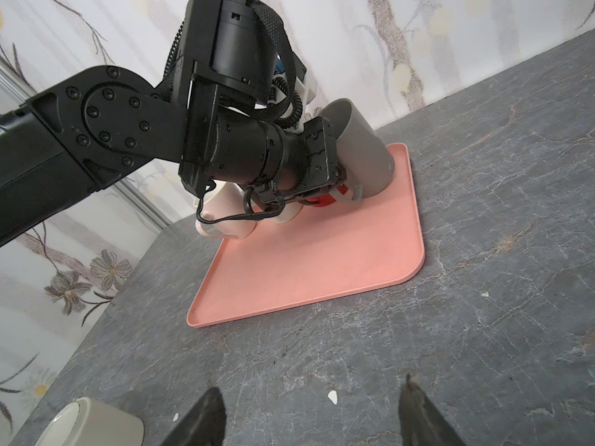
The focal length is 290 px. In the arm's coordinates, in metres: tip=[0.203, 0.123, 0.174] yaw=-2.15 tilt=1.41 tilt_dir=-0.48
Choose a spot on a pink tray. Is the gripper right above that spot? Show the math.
Pink tray: pixel (348, 249)
Where the gripper would land: below the image
Error right in the image ~ -0.032 m
Error up in the image ~ 0.252 m
Image right, in the arm's axes = (cos(yaw), sin(yaw)) = (cos(-2.15), sin(-2.15)) = (-0.547, -0.837)
Image up, in the arm's axes = (-sin(yaw), cos(yaw)) = (0.837, -0.547)
Move = error right * image right + error up * image up = -0.032 * (-0.547, -0.837) + 0.252 * (0.837, -0.547) = (0.228, -0.111) m
New position = tip + move = (0.203, 0.123) + (0.228, -0.111) = (0.431, 0.012) m
Distance to move = sqrt(0.228**2 + (-0.111)**2) = 0.254 m
Lined up (within 0.02 m)? 0.254 >= 0.02, so no
